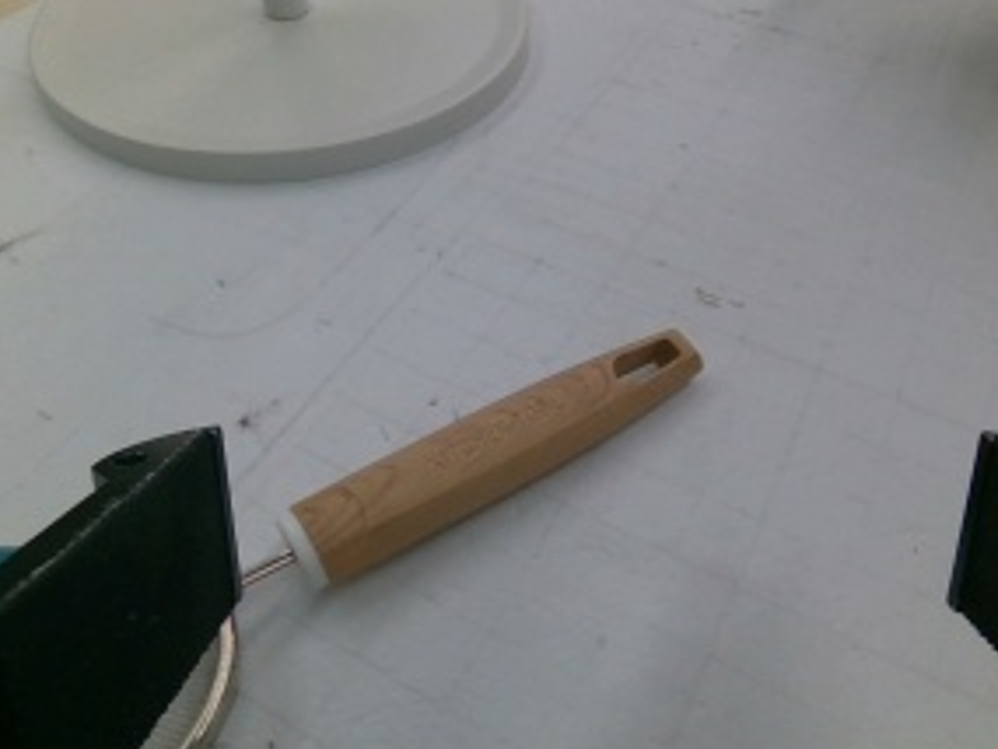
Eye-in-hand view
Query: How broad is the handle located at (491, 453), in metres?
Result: Around 0.022 m
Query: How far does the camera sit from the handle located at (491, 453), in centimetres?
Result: Around 18.6 cm
